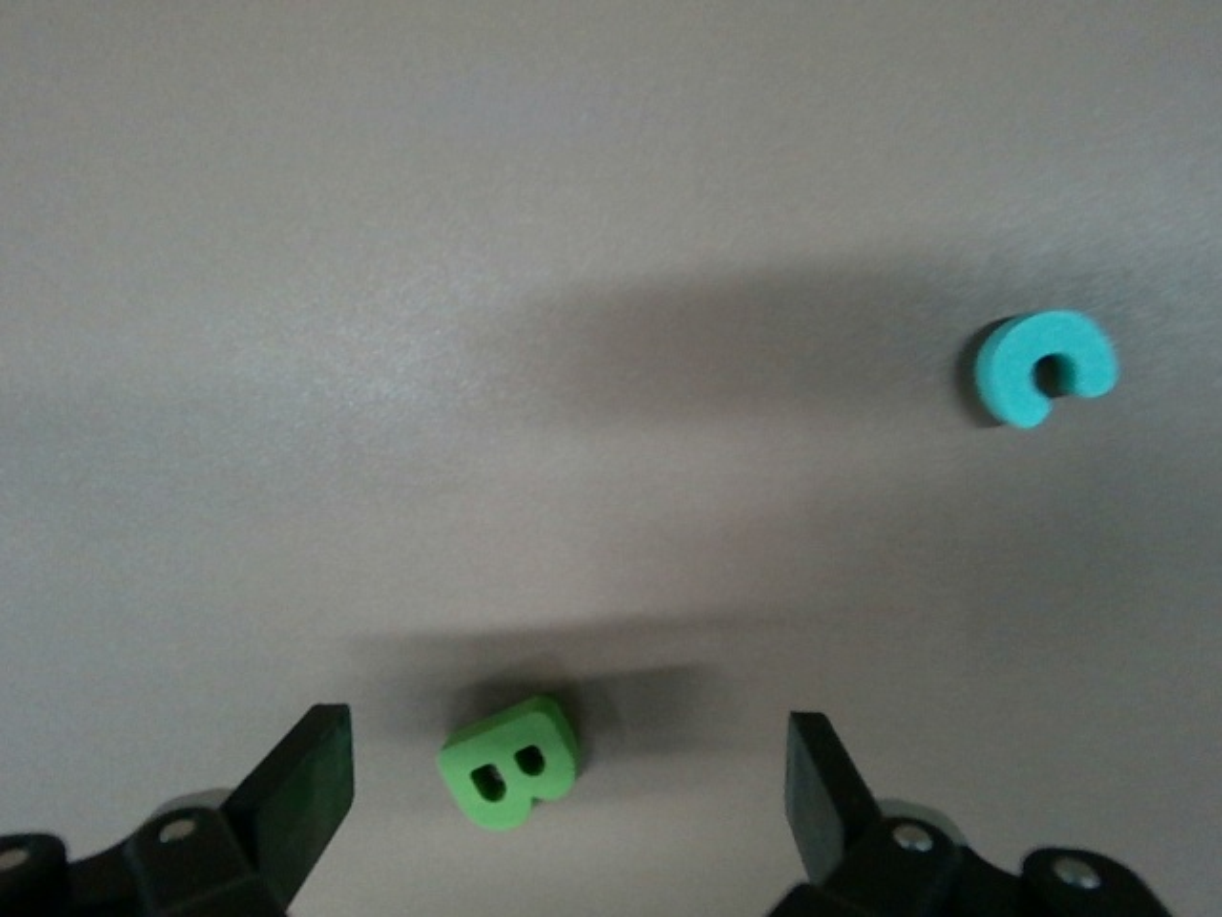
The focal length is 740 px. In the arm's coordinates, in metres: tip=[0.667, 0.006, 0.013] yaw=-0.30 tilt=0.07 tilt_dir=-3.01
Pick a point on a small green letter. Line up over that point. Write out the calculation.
Small green letter: at (506, 763)
Spot straight below the gripper: (576, 722)
Offset right in the image ~ -0.016 m
Offset up in the image ~ -0.008 m
Image right, in the arm's axes = (cos(yaw), sin(yaw)) = (cos(-0.30), sin(-0.30)) = (0.955, -0.296)
Image up, in the arm's axes = (-sin(yaw), cos(yaw)) = (0.296, 0.955)
Move = offset right * image right + offset up * image up = -0.016 * (0.955, -0.296) + (-0.008) * (0.296, 0.955) = (-0.018, -0.003) m
Goal = tip + move = (0.667, 0.006) + (-0.018, -0.003) = (0.649, 0.003) m
Length of the move = sqrt((-0.018)**2 + (-0.003)**2) = 0.018 m
Lined up before the move (within 0.02 m)? 0.018 < 0.02, so yes
